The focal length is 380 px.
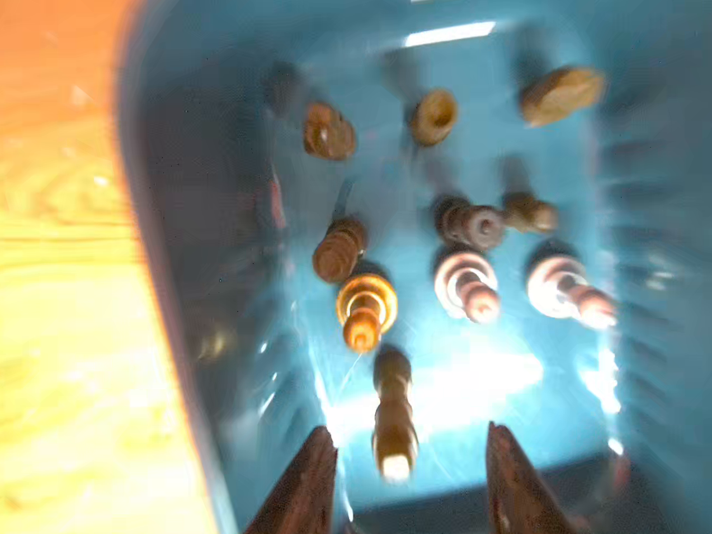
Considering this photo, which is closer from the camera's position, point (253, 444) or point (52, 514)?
point (253, 444)

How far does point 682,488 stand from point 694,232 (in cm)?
9.8

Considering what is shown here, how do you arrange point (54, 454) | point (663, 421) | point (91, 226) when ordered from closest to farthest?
1. point (663, 421)
2. point (91, 226)
3. point (54, 454)

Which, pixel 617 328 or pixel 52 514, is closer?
pixel 617 328

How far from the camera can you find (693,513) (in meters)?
0.14

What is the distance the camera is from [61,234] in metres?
0.17

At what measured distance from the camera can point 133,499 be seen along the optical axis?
0.20 metres

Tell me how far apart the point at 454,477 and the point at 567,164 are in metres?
0.14

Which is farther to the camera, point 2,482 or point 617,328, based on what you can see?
point 2,482

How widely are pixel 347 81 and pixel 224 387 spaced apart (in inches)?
4.32

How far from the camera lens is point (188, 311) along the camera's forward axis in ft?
0.35

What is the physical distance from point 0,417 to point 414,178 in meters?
0.20

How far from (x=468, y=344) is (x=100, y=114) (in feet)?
0.57

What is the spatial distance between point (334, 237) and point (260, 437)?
66 millimetres

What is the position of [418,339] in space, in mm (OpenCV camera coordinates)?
(29, 29, 166)

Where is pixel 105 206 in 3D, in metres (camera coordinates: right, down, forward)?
(-0.100, -0.024, 0.166)

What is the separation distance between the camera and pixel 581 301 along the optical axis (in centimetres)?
13.3

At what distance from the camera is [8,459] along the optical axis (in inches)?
7.69

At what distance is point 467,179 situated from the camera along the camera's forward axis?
0.15m

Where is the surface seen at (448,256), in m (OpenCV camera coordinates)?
(0.040, -0.004, 0.153)

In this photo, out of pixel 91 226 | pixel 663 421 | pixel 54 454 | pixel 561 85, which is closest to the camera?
pixel 561 85

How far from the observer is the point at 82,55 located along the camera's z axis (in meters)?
0.15

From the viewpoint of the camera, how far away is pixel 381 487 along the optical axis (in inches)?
7.19
